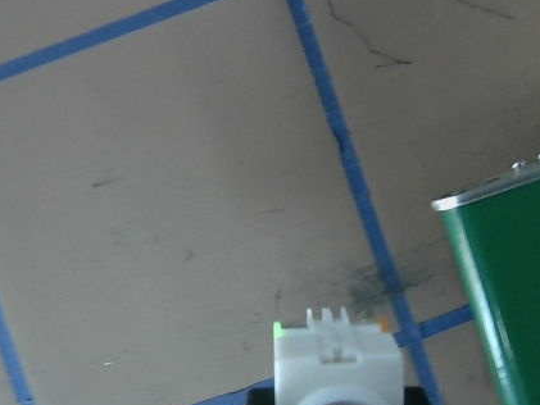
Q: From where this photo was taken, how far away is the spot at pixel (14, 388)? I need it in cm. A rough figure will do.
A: About 38 cm from the camera.
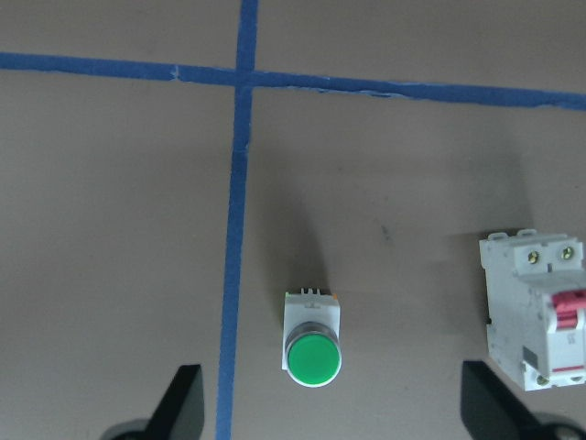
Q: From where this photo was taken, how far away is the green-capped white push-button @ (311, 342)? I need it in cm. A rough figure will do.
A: About 20 cm from the camera.
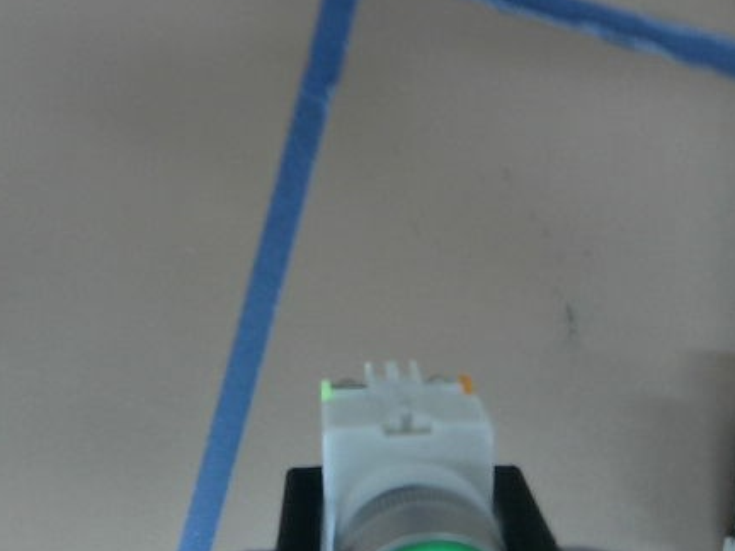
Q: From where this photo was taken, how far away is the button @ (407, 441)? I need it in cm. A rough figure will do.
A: About 14 cm from the camera.
